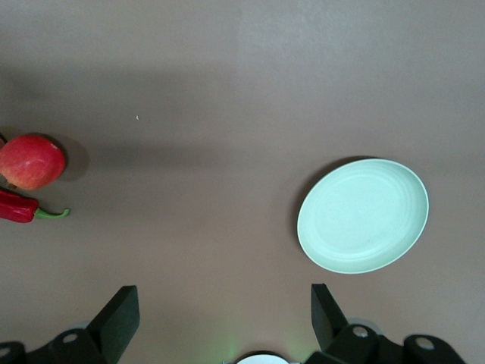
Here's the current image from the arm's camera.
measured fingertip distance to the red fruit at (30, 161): 38.0 cm
